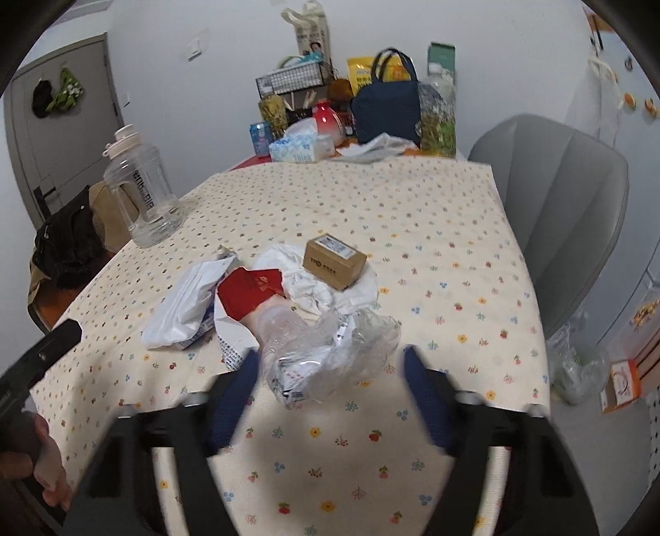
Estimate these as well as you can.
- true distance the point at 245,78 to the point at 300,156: 72 cm
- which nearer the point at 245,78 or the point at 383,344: the point at 383,344
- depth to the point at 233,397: 8 cm
